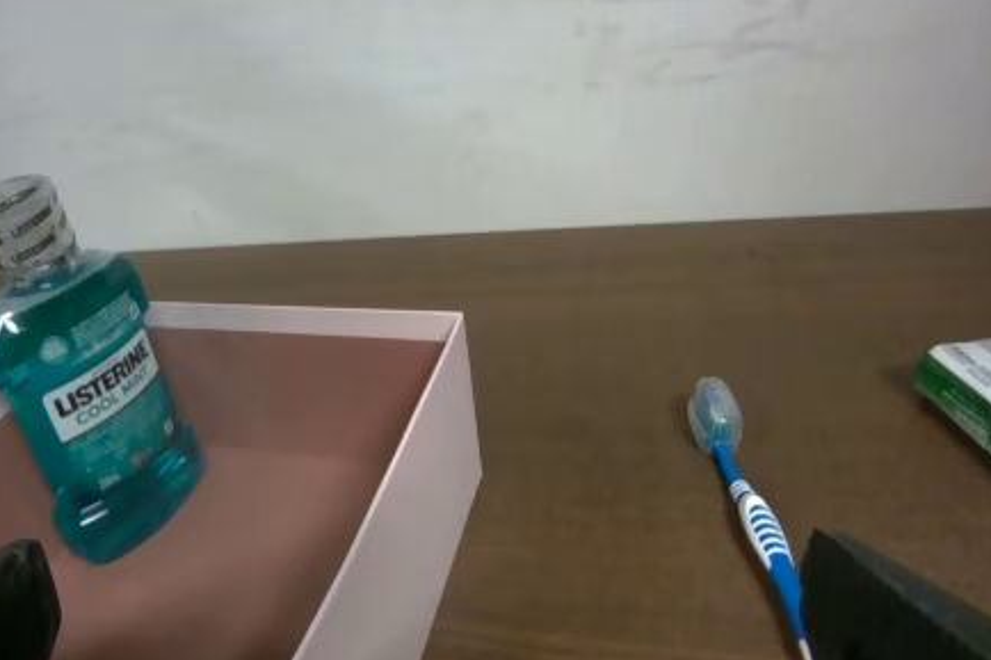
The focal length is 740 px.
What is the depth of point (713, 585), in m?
0.293
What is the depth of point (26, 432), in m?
0.312
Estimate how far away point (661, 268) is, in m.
0.534
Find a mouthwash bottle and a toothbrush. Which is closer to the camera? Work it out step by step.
Mouthwash bottle: at (58, 343), depth ≈ 29.8 cm
Toothbrush: at (713, 403), depth ≈ 35.8 cm
Compare the depths: 29.8 < 35.8
Closer: mouthwash bottle
